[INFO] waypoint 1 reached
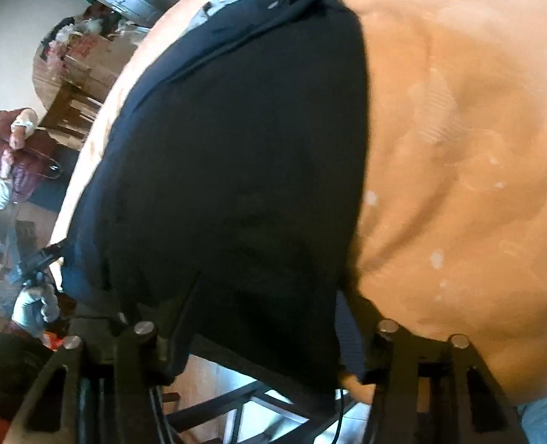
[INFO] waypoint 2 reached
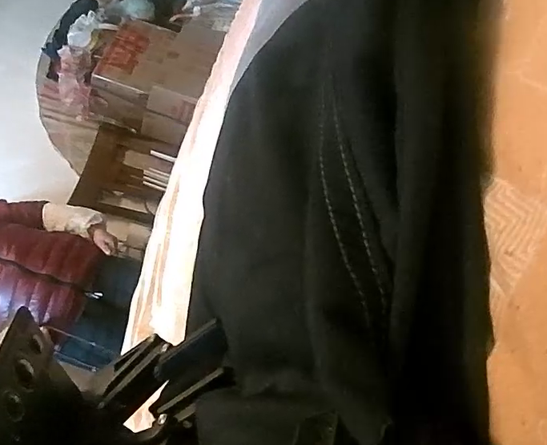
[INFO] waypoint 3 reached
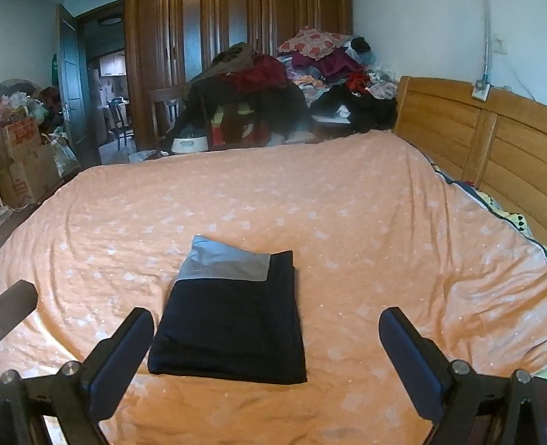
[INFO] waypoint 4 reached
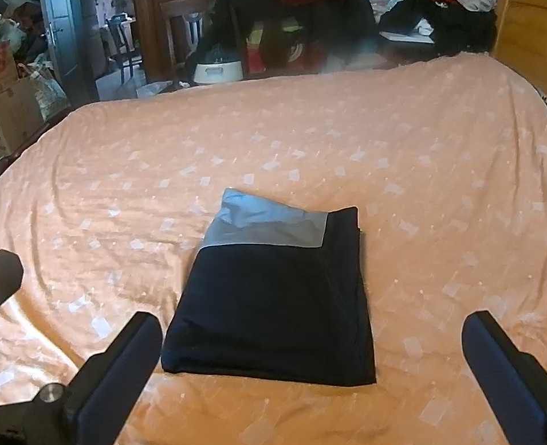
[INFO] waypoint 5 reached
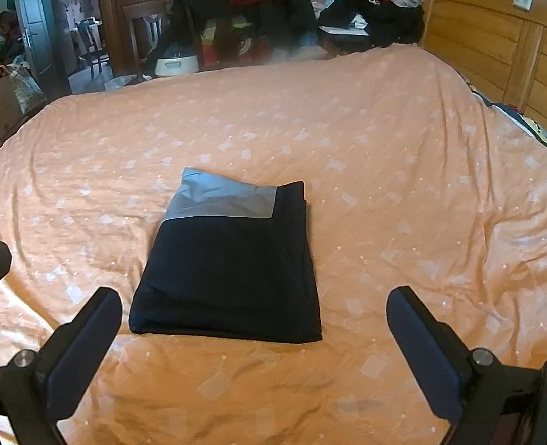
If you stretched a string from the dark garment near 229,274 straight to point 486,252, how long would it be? ~0.46 m.
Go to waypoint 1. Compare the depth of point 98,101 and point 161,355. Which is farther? Point 98,101.
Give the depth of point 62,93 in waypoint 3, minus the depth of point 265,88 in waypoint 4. 0.27 m.
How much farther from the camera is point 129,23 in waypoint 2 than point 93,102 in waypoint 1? 0.59 m.
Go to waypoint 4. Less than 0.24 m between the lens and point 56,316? No.
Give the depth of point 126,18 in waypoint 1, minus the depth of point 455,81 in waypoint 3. 0.62 m.
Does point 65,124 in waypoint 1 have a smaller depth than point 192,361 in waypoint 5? No.
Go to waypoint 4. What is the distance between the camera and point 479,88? ~0.91 m.
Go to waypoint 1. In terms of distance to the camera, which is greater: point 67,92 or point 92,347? Point 67,92.
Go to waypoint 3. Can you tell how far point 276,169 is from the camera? ~1.20 m.
